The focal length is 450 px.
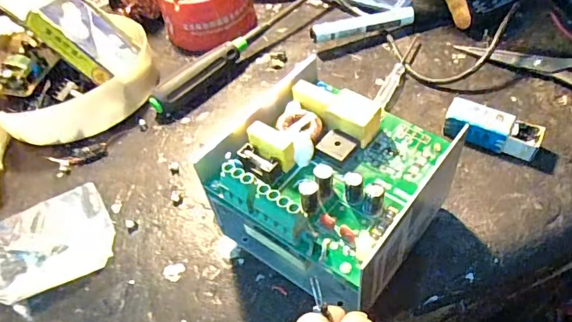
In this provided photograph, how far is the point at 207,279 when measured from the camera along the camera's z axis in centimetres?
29.5

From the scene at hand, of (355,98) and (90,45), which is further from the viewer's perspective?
(90,45)

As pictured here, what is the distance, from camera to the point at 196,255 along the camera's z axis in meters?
0.306

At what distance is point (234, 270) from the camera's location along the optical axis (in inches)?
11.64

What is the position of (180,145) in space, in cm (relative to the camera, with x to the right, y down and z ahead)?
(-8.2, -1.2, 36.8)

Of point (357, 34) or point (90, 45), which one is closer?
point (90, 45)

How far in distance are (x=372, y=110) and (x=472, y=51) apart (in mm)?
191

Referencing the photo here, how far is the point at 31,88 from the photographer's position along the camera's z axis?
15.71 inches

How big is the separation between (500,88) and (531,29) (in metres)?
0.076

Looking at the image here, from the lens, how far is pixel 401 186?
0.246 m

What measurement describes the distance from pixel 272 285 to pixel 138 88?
0.660 feet

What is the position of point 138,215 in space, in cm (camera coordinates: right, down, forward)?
(-10.3, 3.9, 33.1)

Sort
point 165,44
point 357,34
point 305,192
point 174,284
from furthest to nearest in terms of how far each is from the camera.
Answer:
1. point 165,44
2. point 357,34
3. point 174,284
4. point 305,192

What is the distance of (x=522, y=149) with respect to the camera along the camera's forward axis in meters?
0.312

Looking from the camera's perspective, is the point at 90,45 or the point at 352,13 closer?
the point at 90,45

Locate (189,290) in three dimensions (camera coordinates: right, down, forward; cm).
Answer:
(-6.0, 8.2, 29.1)

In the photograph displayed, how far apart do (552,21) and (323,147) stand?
0.895 feet

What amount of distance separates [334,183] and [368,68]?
183 mm

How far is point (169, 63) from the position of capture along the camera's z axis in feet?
1.462

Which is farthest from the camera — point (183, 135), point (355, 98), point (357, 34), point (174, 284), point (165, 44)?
point (165, 44)

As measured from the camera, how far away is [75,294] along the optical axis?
30.1 centimetres

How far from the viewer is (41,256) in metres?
0.309

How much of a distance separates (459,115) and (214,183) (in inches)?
7.37
